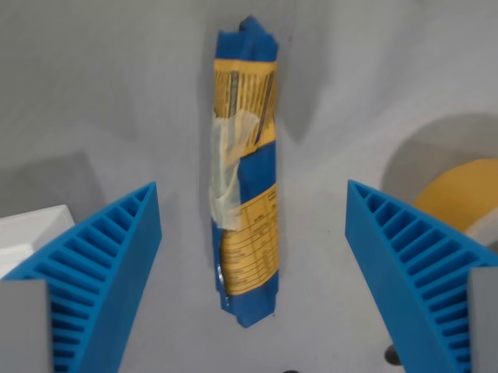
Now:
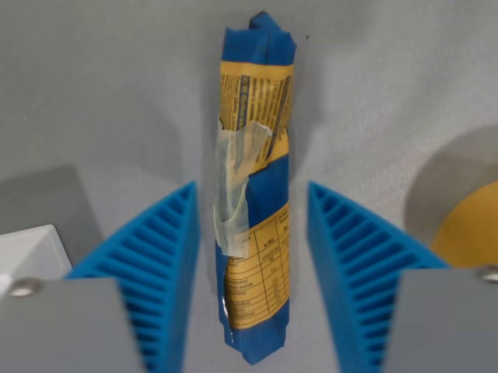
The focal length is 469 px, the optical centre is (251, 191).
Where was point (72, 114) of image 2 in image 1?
[85, 106]
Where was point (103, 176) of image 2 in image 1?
[112, 162]
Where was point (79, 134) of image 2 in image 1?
[91, 124]
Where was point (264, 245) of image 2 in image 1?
[255, 220]
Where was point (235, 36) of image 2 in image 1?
[226, 38]
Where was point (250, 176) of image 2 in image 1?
[241, 158]
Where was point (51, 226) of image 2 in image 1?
[64, 206]
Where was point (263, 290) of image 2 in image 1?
[254, 260]
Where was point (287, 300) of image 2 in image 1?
[276, 271]
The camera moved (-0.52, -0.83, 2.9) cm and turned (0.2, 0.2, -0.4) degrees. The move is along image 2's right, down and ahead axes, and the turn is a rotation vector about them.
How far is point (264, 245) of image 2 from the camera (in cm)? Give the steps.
Match in image 1: (255, 220)
Lens distortion: small
Without the rotation = (255, 220) rotated by (-0.2, -0.2, 0.4) degrees = (253, 222)
Shift in y = 222 - 245 = -23 px
Pixels from centre = 222 - 191 = 31 px
Depth = (focal length × move down - pixels from centre × move ahead) / shift = (469 × (-0.83) - 31 × 2.9) / (-23) = (-389.27 - 89.9) / (-23) = -479.17 / (-23) = 20.8 cm
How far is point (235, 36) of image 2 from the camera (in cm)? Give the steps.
Match in image 1: (226, 38)
Lens distortion: small
Without the rotation = (226, 38) rotated by (-0.2, -0.2, 0.4) degrees = (225, 40)
Shift in x = 225 - 235 = -10 px
Pixels from centre = 225 - 251 = -26 px
Depth = (focal length × move right - pixels from centre × move ahead) / shift = (469 × (-0.52) - (-26) × 2.9) / (-10) = (-243.88 - (-75.4)) / (-10) = -168.48 / (-10) = 16.8 cm
